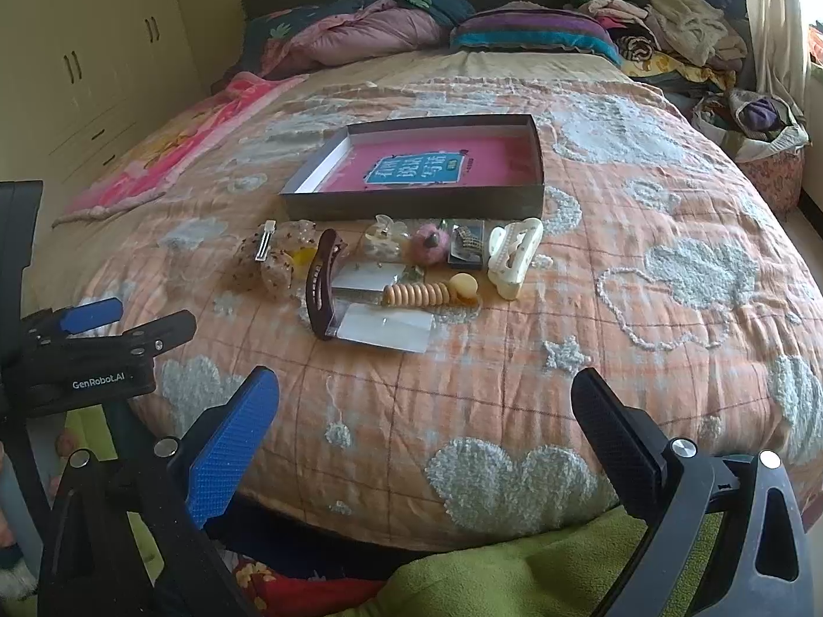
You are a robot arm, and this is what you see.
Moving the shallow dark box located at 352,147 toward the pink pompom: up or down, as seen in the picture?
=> down
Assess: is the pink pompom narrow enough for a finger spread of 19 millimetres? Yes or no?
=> no
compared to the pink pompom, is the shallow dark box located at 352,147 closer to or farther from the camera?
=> farther
